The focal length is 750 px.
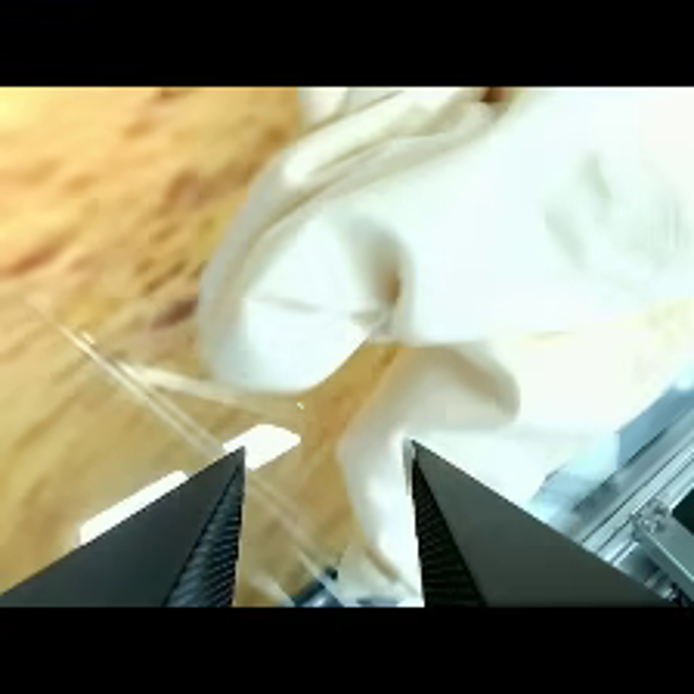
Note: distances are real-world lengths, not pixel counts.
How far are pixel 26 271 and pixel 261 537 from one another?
17.0 centimetres

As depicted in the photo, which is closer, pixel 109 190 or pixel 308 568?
pixel 109 190

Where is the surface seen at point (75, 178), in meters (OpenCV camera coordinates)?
(-0.078, -0.057, 0.233)

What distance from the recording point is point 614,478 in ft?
1.757

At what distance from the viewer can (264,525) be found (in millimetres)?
343

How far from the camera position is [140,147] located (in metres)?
0.242

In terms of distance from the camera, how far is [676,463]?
57.4 centimetres

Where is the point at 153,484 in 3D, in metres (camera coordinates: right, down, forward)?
(-0.067, 0.050, 0.295)

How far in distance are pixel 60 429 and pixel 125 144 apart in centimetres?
10.0

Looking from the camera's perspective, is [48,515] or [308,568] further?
[308,568]

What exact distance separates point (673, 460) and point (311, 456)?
359mm

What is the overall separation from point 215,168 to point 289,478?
148mm

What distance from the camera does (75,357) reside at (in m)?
0.254

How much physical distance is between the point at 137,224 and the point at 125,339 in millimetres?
41

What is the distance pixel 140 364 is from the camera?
0.271 meters

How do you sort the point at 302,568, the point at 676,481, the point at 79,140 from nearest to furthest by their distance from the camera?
the point at 79,140
the point at 302,568
the point at 676,481

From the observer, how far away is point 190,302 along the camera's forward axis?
0.902ft

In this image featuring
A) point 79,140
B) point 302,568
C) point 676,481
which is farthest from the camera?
point 676,481

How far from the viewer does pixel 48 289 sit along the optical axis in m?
0.240

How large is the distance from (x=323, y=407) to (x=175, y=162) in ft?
0.439

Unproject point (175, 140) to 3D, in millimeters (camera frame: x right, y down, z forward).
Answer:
(-50, -73, 249)

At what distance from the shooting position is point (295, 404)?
12.84 inches

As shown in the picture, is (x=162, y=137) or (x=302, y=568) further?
(x=302, y=568)
